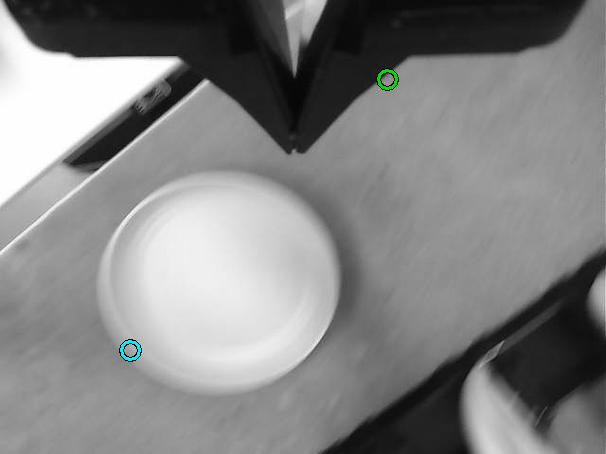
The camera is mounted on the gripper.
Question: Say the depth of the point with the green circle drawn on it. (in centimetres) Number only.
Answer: 36.4

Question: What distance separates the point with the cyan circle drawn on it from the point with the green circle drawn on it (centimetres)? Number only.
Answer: 33.0

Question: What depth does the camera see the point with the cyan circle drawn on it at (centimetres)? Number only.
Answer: 39.3

